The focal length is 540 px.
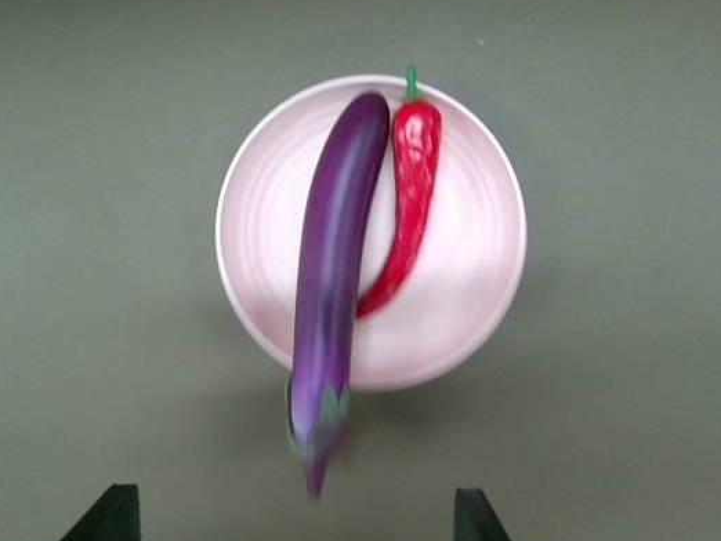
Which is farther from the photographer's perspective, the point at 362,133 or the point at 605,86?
the point at 605,86

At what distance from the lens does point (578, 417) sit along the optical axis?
0.366 m

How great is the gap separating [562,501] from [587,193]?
0.211 metres

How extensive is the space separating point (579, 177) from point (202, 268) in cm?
25.9

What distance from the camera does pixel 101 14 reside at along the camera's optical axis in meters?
0.359

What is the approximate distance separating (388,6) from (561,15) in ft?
0.360

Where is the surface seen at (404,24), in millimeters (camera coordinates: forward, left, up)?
(356, -28, 160)

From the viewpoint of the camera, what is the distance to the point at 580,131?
35.6 cm

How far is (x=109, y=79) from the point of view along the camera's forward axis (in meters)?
0.361

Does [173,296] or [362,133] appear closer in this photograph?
[362,133]

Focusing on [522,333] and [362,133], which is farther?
[522,333]

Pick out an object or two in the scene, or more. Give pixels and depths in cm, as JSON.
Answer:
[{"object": "eggplant", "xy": [336, 264], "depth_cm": 31.7}]

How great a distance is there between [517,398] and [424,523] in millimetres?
111

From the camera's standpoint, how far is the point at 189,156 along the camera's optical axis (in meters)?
0.363

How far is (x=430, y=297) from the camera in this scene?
0.361 metres

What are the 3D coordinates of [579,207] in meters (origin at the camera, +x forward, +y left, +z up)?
(0.358, -0.143, 0.041)

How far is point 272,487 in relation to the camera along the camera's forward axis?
0.375m

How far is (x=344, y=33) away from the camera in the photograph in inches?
14.05
